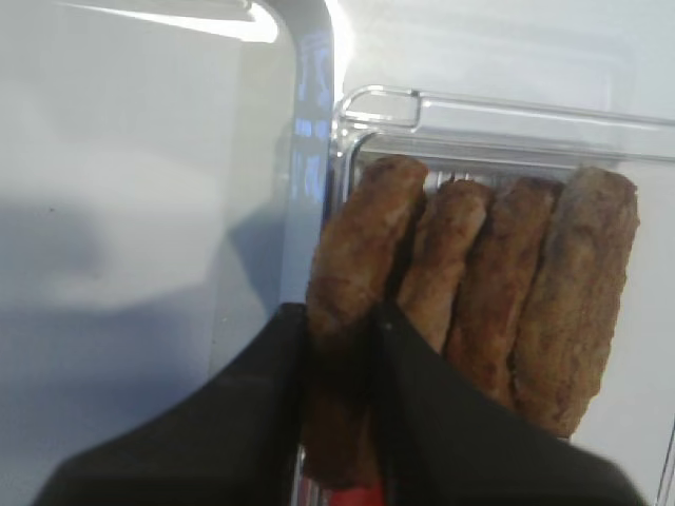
Query: Which one is less deep in the scene, the point at (313, 36) or the point at (458, 367)?
Result: The point at (458, 367).
Query: the point at (238, 88) further than 23 centimeters from cam
Result: No.
Query: Check whether the distance from the camera to the point at (390, 314) exceeds 20 centimeters.
Result: No.
Query: Camera distance of the point at (50, 236)?
Result: 16.3 centimeters.
Query: So how far away from us is the point at (303, 166) in this picture?
Result: 17.6 centimeters.
